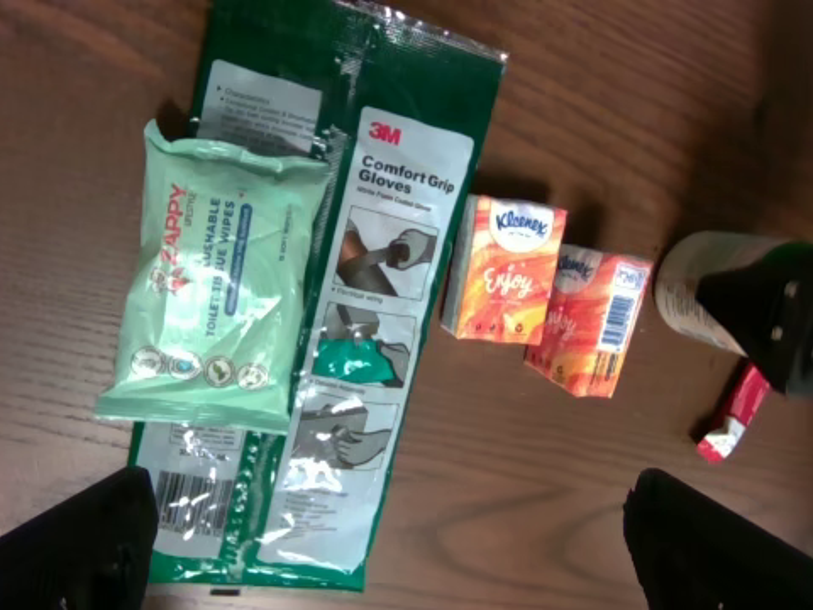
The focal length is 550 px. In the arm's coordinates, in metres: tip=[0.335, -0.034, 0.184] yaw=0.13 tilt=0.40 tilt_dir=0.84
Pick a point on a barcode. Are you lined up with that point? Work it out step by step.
Barcode: pixel (192, 497)
Where the gripper would land: (276, 312)
Error right in the picture ≈ -0.042 m
Error up in the picture ≈ -0.096 m
Picture right, in the arm's axes = (cos(yaw), sin(yaw)) = (cos(0.13), sin(0.13)) = (0.992, 0.130)
Picture up, in the arm's axes = (-sin(yaw), cos(yaw)) = (-0.130, 0.992)
Move = error right · picture right + error up · picture up = -0.042 · (0.992, 0.130) + (-0.096) · (-0.130, 0.992) = (-0.029, -0.101) m
Goal = tip + move = (0.335, -0.034) + (-0.029, -0.101) = (0.306, -0.135) m
Distance to move = √((-0.029)² + (-0.101)²) = 0.105 m
Lined up (within 0.02 m)? 0.105 ≥ 0.02, so no
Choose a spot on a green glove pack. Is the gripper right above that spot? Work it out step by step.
Green glove pack: pixel (339, 83)
Where the gripper would land: (276, 312)
Error right in the picture ≈ 0.034 m
Error up in the picture ≈ 0.103 m
Picture right, in the arm's axes = (cos(yaw), sin(yaw)) = (cos(0.13), sin(0.13)) = (0.992, 0.130)
Picture up, in the arm's axes = (-sin(yaw), cos(yaw)) = (-0.130, 0.992)
Move = error right · picture right + error up · picture up = 0.034 · (0.992, 0.130) + 0.103 · (-0.130, 0.992) = (0.020, 0.107) m
Goal = tip + move = (0.335, -0.034) + (0.020, 0.107) = (0.355, 0.073) m
Distance to move = √(0.020² + 0.107²) = 0.109 m
Lined up (within 0.02 m)? 0.109 ≥ 0.02, so no
